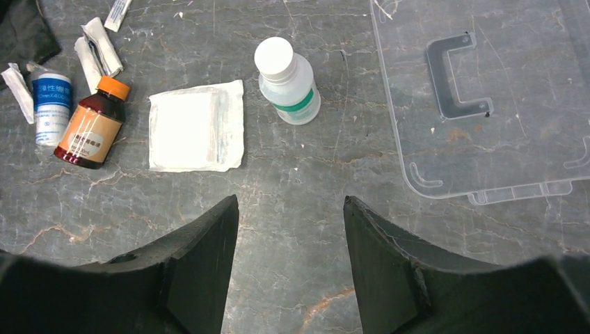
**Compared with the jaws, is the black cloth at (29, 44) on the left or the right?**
Left for the black cloth at (29, 44).

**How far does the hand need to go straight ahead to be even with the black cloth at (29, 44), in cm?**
Approx. 28.2 centimeters.

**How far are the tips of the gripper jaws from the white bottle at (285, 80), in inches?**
roughly 4.3 inches

